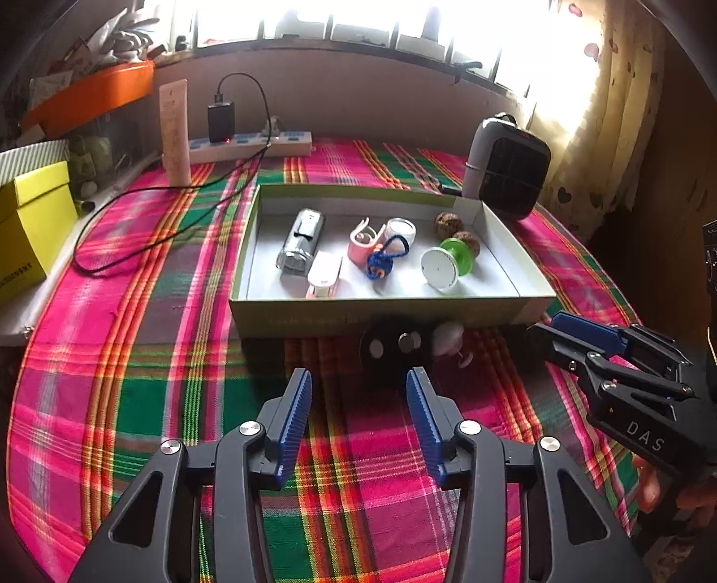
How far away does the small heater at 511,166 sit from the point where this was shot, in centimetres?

28

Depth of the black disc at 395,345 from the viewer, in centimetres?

15

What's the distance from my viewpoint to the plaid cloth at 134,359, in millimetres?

136

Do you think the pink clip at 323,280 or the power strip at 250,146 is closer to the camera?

pink clip

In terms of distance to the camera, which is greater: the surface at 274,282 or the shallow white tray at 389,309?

surface at 274,282

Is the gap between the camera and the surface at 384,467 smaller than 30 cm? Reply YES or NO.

YES.

